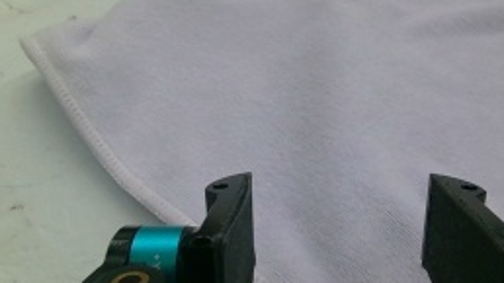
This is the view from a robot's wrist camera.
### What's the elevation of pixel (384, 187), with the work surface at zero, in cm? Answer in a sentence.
Its height is 0.0 cm.

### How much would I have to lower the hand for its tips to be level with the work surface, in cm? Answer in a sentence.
I'd estimate 5.2 cm.

